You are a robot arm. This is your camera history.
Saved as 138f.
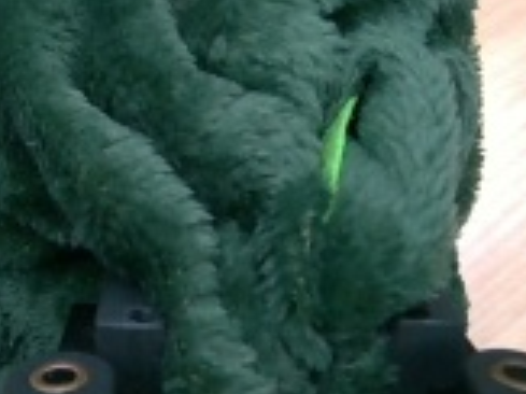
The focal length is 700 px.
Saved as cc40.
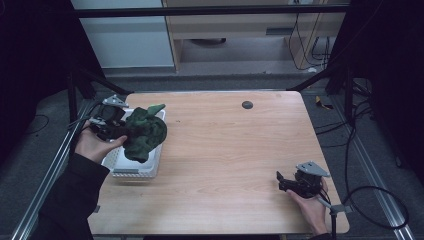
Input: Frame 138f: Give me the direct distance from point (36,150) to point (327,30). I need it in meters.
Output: About 0.04 m
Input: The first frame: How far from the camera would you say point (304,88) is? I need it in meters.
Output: About 0.08 m
